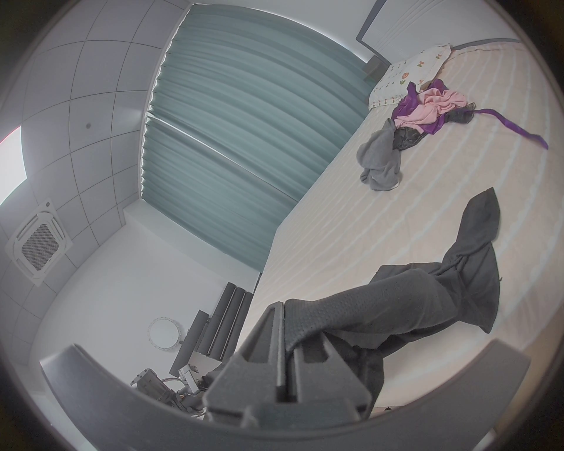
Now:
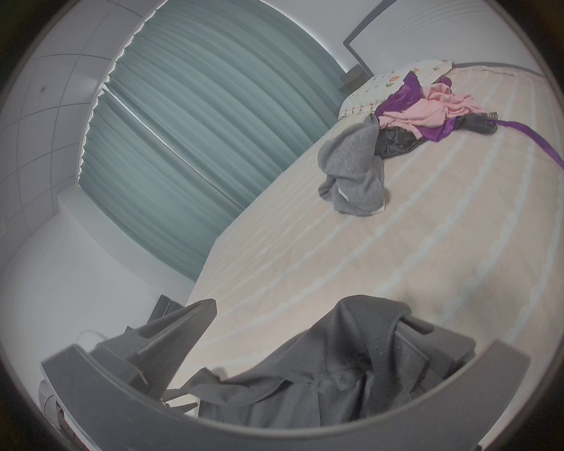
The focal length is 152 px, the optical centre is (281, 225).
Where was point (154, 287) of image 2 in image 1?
[221, 275]
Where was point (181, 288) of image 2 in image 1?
[246, 275]
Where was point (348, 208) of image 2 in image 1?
[378, 187]
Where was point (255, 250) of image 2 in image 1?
[320, 224]
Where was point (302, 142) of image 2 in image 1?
[340, 134]
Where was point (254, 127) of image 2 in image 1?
[296, 129]
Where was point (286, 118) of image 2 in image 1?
[322, 116]
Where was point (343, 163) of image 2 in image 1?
[371, 161]
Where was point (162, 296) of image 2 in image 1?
[229, 283]
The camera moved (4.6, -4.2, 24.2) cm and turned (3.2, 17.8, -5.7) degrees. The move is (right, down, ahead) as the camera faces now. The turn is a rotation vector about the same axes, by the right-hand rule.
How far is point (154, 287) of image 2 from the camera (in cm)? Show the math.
Same point in image 1: (221, 275)
Lens distortion: too large to triangulate
Depth ≈ 171.1 cm
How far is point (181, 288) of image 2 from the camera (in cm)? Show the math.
Same point in image 1: (246, 275)
Lens distortion: too large to triangulate
Depth ≈ 205.6 cm
